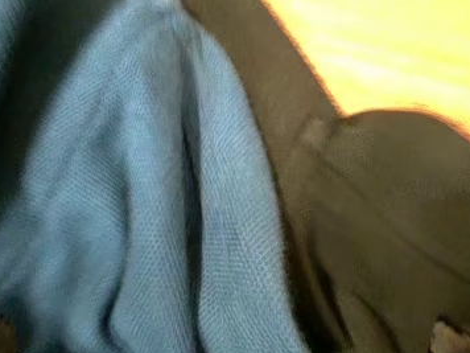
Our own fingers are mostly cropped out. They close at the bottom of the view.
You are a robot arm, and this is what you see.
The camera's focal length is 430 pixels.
**Question:** What is the full left/right, up/down, forward/back move of the jaws toward the black garment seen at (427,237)? A rough figure will do. Use a full sentence.
**Answer:** For the tool tip to get to the black garment, move it 0.06 metres right, 0.01 metres up and 0.03 metres forward.

